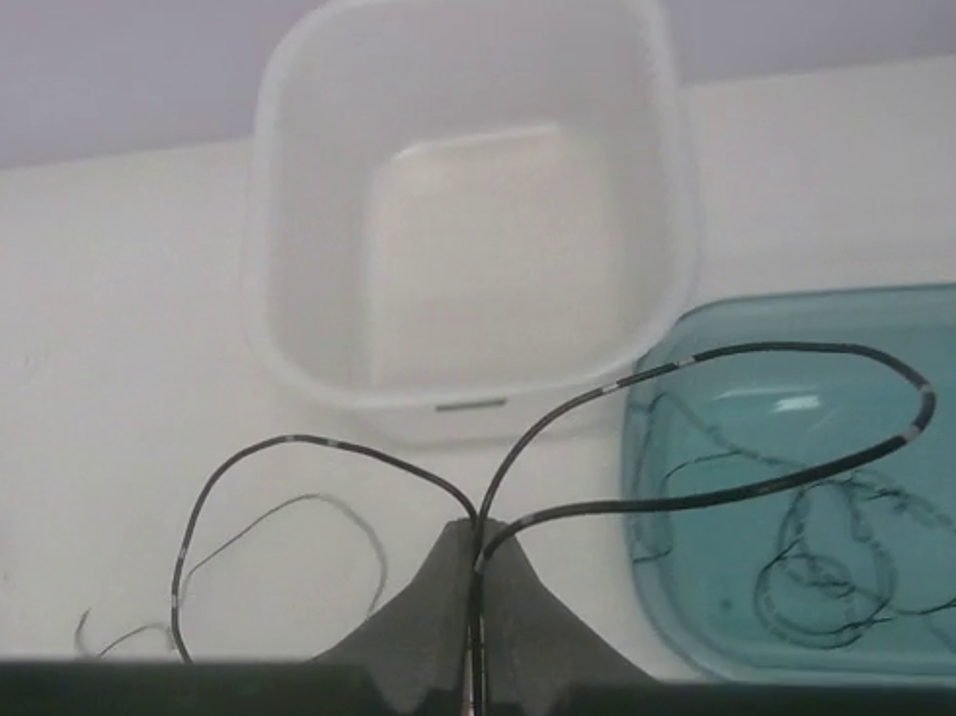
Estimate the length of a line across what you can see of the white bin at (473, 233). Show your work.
Actual span ≈ 29.8 cm
Edges: (248, 209), (691, 209)
Span in the image = 691 - 248 = 443 px
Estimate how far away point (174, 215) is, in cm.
74.4
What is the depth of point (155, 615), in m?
0.597
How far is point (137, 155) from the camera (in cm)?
78.4
